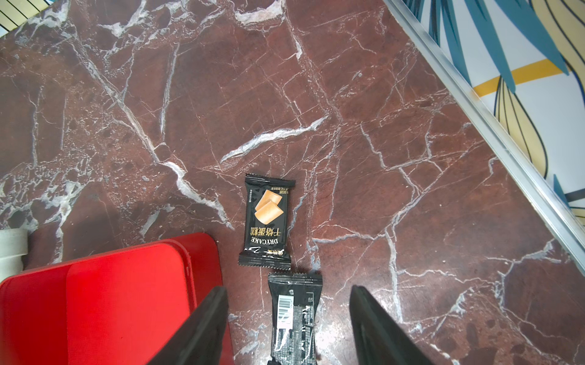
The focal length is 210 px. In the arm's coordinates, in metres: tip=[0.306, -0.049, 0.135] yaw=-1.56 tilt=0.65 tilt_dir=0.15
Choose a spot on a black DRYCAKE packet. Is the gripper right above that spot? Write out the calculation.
Black DRYCAKE packet: pixel (267, 206)
Spot straight below the gripper: (301, 253)
Offset right in the picture ~ -0.036 m
Offset up in the picture ~ 0.045 m
Picture right, in the arm's axes = (cos(yaw), sin(yaw)) = (cos(-1.56), sin(-1.56)) = (0.011, -1.000)
Picture up, in the arm's axes = (-sin(yaw), cos(yaw)) = (1.000, 0.011)
Move = offset right * picture right + offset up * picture up = -0.036 * (0.011, -1.000) + 0.045 * (1.000, 0.011) = (0.045, 0.036) m
New position = tip + move = (0.306, -0.049) + (0.045, 0.036) = (0.351, -0.013) m
Length of the move = sqrt(0.045**2 + 0.036**2) = 0.058 m
Lined up (within 0.02 m)? 0.058 >= 0.02, so no
